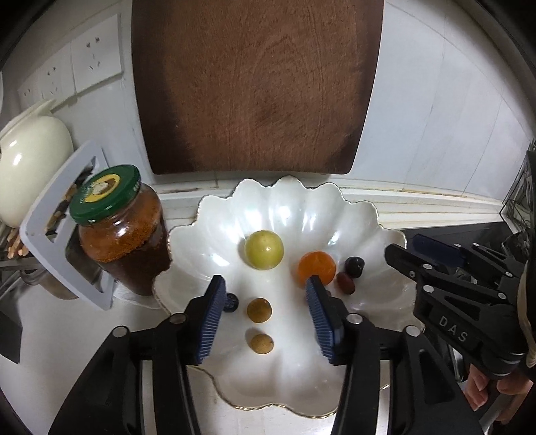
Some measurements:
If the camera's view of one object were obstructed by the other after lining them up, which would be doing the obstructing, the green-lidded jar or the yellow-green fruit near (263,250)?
the green-lidded jar
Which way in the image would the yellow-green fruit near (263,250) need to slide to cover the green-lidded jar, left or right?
left
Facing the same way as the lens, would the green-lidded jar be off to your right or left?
left
